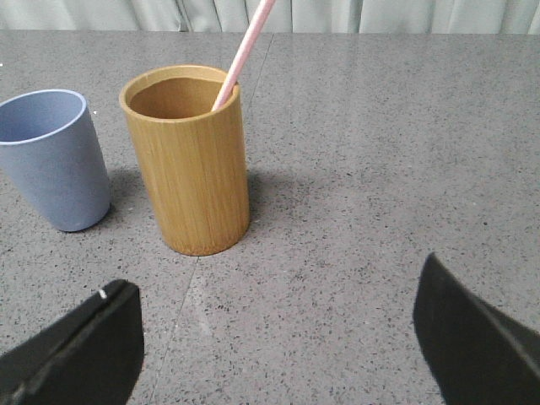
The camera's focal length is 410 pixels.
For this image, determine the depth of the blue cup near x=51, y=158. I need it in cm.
Approximately 30.8 centimetres.

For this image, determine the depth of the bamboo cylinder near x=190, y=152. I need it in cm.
Approximately 27.6 centimetres.

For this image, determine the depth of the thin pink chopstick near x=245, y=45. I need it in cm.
Approximately 28.0 centimetres.

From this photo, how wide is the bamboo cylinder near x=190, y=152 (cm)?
About 7.7 centimetres, judging by the image.

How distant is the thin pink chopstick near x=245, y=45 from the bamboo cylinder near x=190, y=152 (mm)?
That's roughly 81 millimetres.

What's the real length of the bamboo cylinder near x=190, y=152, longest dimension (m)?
Best guess, 0.150 metres.

